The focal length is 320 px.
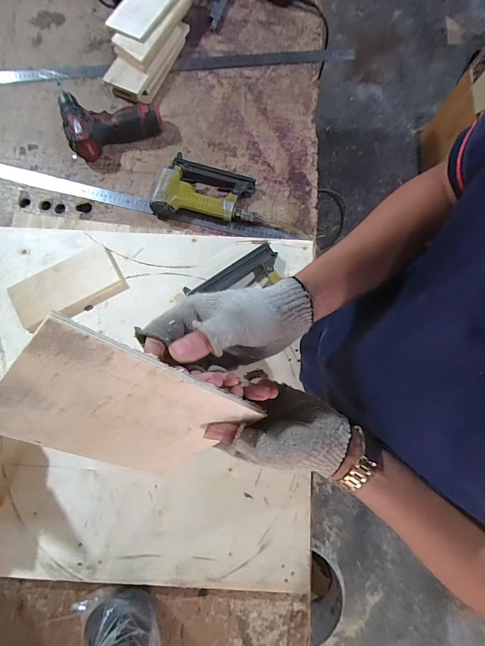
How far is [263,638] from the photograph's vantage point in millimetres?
566

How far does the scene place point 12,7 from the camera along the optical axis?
78.2 cm

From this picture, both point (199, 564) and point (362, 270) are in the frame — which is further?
point (199, 564)

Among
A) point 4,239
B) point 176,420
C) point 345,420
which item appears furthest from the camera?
point 4,239

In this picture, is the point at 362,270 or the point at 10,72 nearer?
the point at 362,270

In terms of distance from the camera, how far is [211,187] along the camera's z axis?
70.1 cm

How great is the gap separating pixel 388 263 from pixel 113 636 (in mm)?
629

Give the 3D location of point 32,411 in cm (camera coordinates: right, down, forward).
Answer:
(-17.7, 7.5, 27.4)

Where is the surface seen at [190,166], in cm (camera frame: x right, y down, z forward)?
(-11.0, -33.2, 68.9)

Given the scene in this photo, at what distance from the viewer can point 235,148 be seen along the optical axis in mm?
726

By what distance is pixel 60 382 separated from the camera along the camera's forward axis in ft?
0.822

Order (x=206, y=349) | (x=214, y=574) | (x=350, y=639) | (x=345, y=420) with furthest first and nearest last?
(x=350, y=639)
(x=214, y=574)
(x=345, y=420)
(x=206, y=349)

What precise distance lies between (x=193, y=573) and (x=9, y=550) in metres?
0.316

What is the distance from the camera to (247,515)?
585 mm

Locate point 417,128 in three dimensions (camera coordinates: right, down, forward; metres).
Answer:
(0.807, -0.900, 1.497)

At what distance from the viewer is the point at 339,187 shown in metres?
1.475

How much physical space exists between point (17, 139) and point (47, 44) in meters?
0.260

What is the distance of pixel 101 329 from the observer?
0.618 m

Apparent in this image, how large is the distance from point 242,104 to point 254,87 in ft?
0.161

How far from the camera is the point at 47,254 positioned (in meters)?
0.646

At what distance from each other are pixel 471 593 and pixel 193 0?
3.817 ft

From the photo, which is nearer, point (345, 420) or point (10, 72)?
point (345, 420)

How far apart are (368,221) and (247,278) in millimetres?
306
